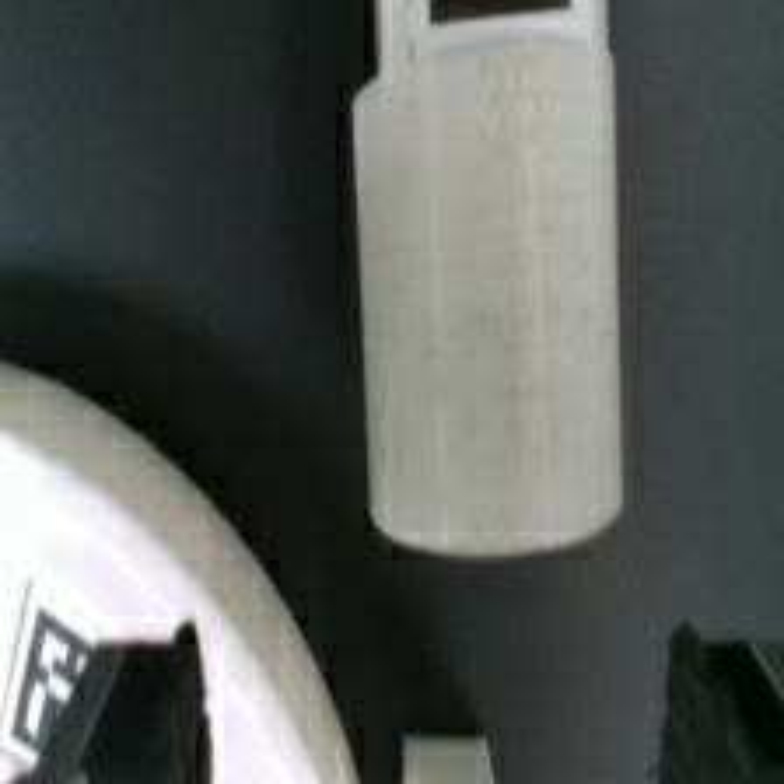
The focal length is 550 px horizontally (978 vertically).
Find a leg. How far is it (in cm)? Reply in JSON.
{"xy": [491, 299], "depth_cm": 7.3}
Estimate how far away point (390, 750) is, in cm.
13.2
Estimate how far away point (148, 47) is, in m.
0.11
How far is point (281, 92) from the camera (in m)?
0.11
